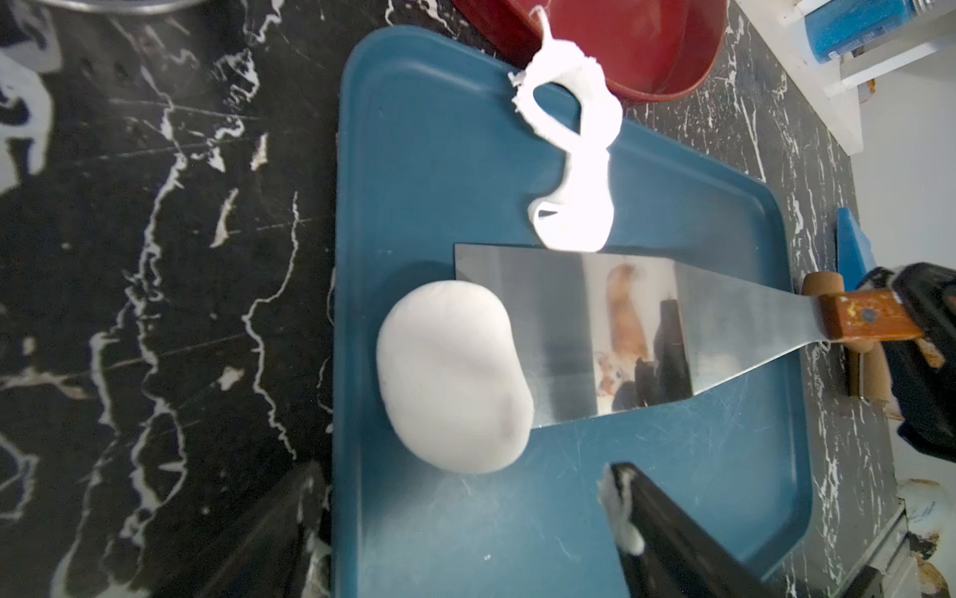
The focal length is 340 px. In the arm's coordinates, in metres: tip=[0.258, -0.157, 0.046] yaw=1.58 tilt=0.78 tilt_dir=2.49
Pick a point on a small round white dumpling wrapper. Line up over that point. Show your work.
Small round white dumpling wrapper: pixel (456, 395)
Going straight down, the gripper lands at: (432, 455)
Gap right in the image ≈ 0.008 m
Gap up in the image ≈ 0.018 m
Image right, in the arm's axes = (cos(yaw), sin(yaw)) = (cos(1.58), sin(1.58)) = (-0.009, 1.000)
Image up, in the arm's axes = (-sin(yaw), cos(yaw)) = (-1.000, -0.009)
Move = gap right * image right + gap up * image up = 0.008 * (-0.009, 1.000) + 0.018 * (-1.000, -0.009) = (-0.018, 0.008) m
Goal = tip + move = (0.258, -0.157) + (-0.018, 0.008) = (0.240, -0.149) m
Distance to move = sqrt((-0.018)^2 + 0.008^2) = 0.01970 m
Lined up before the move (within 0.02 m)? 0.01970 < 0.02, so yes
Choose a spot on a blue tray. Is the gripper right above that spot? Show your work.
Blue tray: pixel (446, 167)
Going straight down, the gripper lands at: (432, 455)
Gap right in the image ≈ 0.011 m
Gap up in the image ≈ 0.105 m
Image right, in the arm's axes = (cos(yaw), sin(yaw)) = (cos(1.58), sin(1.58)) = (-0.009, 1.000)
Image up, in the arm's axes = (-sin(yaw), cos(yaw)) = (-1.000, -0.009)
Move = gap right * image right + gap up * image up = 0.011 * (-0.009, 1.000) + 0.105 * (-1.000, -0.009) = (-0.105, 0.010) m
Goal = tip + move = (0.258, -0.157) + (-0.105, 0.010) = (0.153, -0.147) m
Distance to move = sqrt((-0.105)^2 + 0.010^2) = 0.105 m
Lined up (within 0.02 m)? 0.105 >= 0.02, so no
